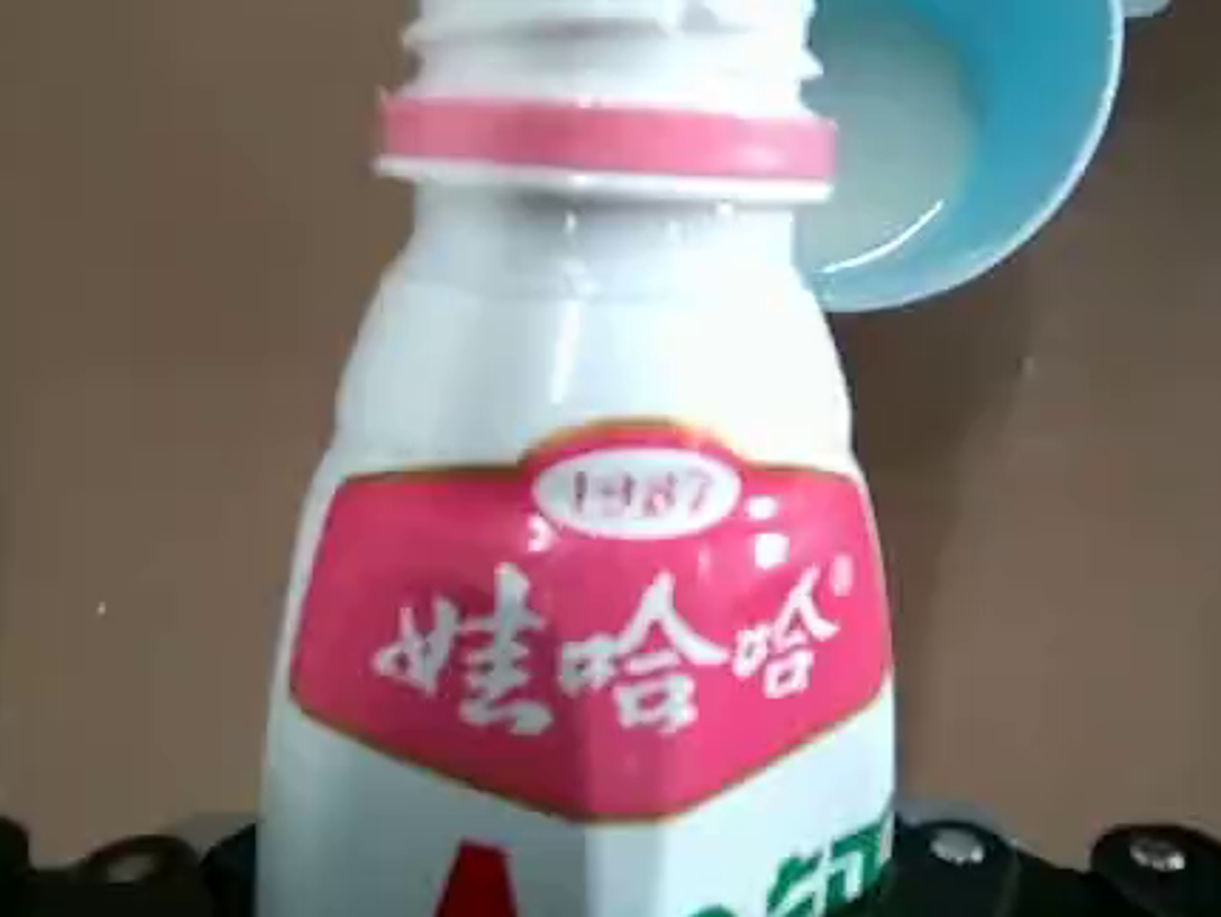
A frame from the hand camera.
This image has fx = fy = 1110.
The red label at [592, 628] width?

1.1 in.

Actual length of the red label at [592, 628], please.

1.9 in.

